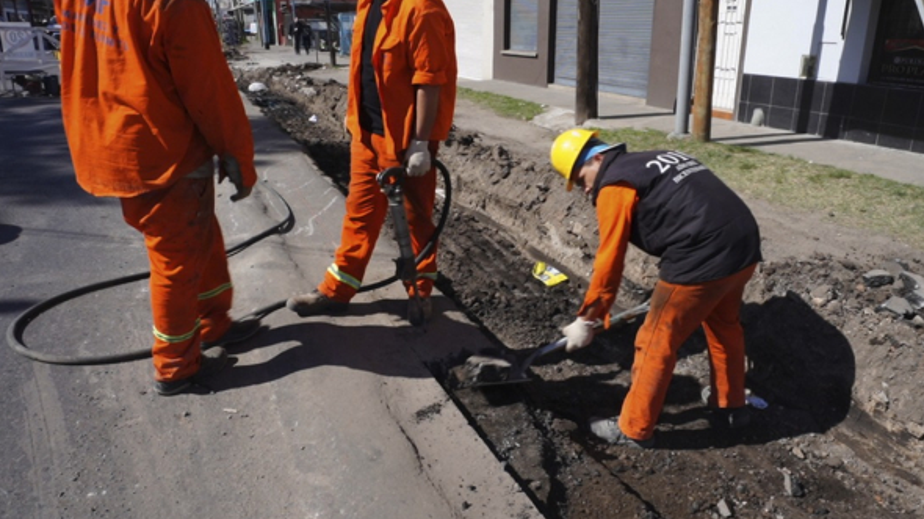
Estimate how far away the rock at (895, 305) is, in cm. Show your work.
Opposite edges: (885, 300), (915, 314)
Physical span ≈ 18.3 cm
Span in pixels = √((915 − 885)² + (314 − 300)²) = 33 px
Focal length ≈ 620 px
Distance = focal length × physical span / span in pixels = 620 × 18.3 / 33 = 343.8 cm
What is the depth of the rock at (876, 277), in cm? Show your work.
Opposite edges: (861, 278), (894, 278)
Physical span ≈ 19.4 cm
Span in pixels = 894 − 861 = 33 px
Distance = focal length × physical span / span in pixels = 620 × 19.4 / 33 = 364.5 cm
